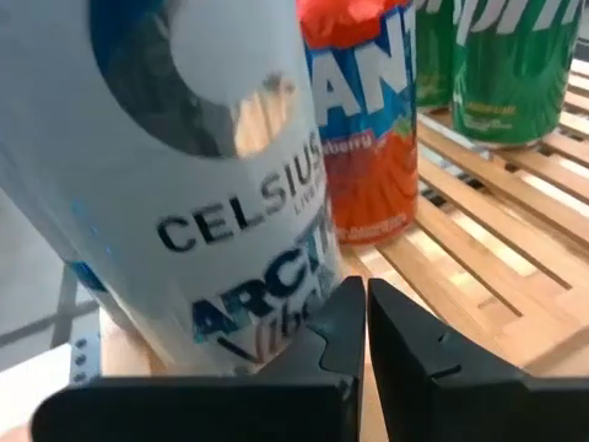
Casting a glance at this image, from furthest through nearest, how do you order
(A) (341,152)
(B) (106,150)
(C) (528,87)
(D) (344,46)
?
(C) (528,87)
(A) (341,152)
(D) (344,46)
(B) (106,150)

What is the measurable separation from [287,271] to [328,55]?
81 millimetres

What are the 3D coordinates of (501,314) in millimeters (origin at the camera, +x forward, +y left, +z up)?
(154, -84, -38)

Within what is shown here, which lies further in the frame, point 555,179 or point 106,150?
point 555,179

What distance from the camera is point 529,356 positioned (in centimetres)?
13.7

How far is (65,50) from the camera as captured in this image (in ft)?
0.18

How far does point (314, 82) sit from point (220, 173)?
0.272 ft

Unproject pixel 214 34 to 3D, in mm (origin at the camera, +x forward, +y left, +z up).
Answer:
(60, 12, 27)

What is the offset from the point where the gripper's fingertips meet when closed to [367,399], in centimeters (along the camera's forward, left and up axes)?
(2.9, -0.6, -4.3)

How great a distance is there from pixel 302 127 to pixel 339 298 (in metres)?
0.04

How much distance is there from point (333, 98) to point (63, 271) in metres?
2.15

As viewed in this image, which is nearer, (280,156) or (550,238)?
(280,156)

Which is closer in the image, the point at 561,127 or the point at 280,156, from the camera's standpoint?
the point at 280,156

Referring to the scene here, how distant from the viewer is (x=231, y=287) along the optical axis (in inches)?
3.35

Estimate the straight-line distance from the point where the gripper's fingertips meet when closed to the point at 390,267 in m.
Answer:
0.08

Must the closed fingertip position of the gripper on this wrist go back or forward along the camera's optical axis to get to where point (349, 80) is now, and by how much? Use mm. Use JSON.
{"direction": "forward", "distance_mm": 31}

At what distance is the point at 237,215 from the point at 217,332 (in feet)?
0.10

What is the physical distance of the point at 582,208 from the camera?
194 mm

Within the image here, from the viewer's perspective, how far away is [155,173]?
0.222 ft

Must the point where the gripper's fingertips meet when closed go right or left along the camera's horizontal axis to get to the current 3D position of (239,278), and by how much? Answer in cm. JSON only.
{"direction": "left", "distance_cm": 3.1}

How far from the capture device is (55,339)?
164.1cm

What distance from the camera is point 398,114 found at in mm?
153

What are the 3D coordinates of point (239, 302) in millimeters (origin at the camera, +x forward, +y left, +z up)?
(88, 12, -18)

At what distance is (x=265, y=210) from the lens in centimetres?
7.9

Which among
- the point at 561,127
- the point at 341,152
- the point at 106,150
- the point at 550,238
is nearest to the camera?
the point at 106,150

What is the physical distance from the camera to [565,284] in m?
0.16

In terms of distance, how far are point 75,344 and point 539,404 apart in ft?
1.42
